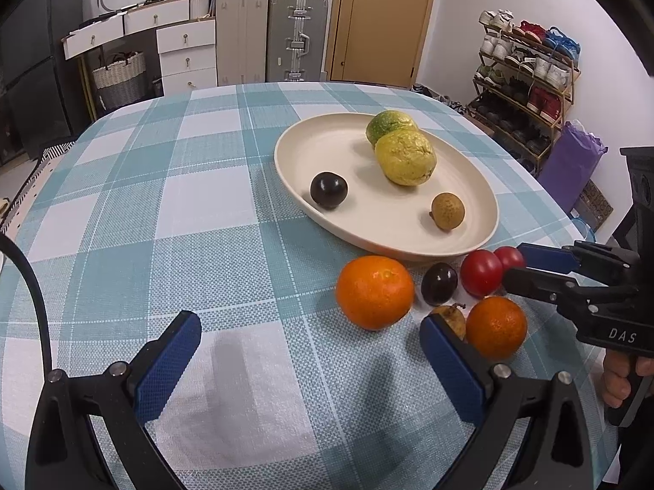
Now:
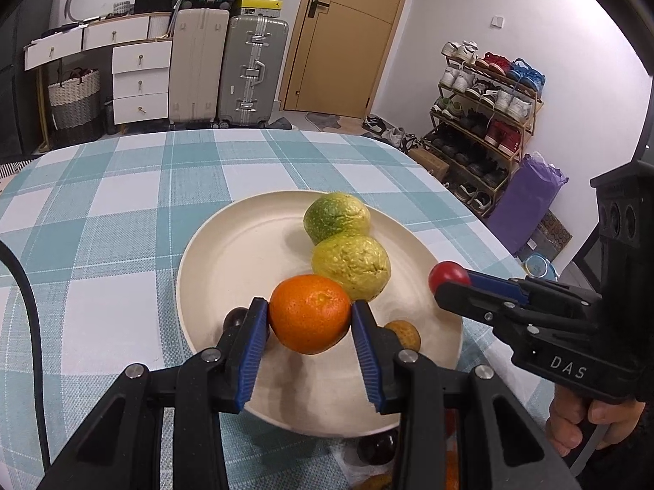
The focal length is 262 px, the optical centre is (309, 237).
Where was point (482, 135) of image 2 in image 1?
[524, 102]
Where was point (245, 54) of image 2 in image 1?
[289, 27]
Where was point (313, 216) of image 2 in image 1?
[373, 125]
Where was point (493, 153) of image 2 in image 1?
[535, 120]
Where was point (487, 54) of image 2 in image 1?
[523, 23]
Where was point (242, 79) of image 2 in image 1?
[288, 51]
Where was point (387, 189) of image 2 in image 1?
[432, 127]
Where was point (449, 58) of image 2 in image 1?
[487, 27]
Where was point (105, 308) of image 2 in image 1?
[202, 190]
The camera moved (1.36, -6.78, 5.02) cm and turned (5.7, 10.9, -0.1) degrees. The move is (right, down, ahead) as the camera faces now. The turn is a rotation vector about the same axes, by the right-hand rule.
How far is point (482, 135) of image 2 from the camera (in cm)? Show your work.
Match in image 1: (524, 102)
Lens distortion: too large to triangulate
Estimated depth ≈ 122.6 cm
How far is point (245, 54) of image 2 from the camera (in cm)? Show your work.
Match in image 1: (289, 27)
Lens distortion: too large to triangulate
Estimated depth ≈ 117.2 cm
